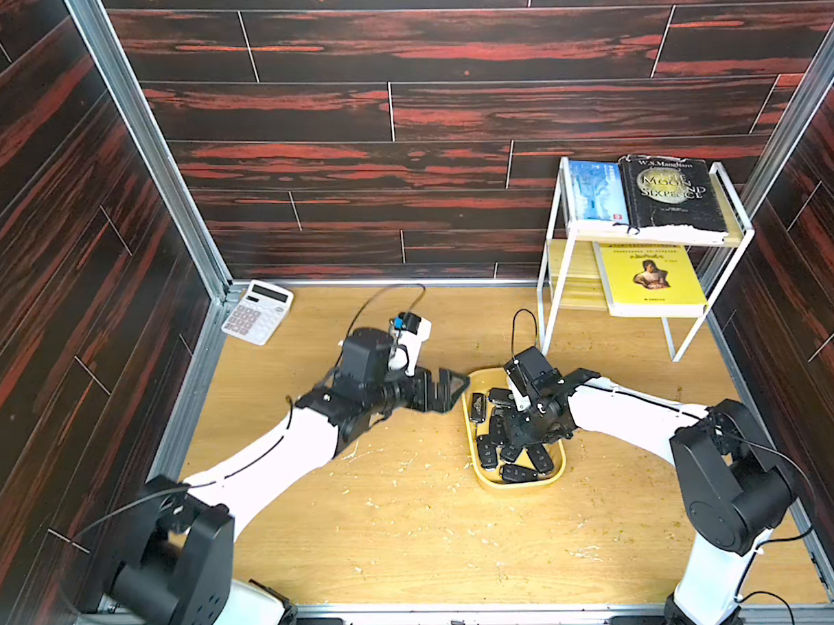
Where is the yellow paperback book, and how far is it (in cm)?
(638, 279), 97.1 cm
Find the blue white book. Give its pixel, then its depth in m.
(597, 195), 0.891 m
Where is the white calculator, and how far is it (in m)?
(257, 313), 1.150 m
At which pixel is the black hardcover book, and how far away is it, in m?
(658, 191), 0.890 m
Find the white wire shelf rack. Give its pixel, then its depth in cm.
(653, 240), 83.2 cm
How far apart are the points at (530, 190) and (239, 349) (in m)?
0.721
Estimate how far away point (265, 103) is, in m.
0.905
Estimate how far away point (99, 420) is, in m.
0.835
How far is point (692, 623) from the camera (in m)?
0.642
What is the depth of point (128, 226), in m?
0.906
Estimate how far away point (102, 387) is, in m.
0.842
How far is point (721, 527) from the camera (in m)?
0.496
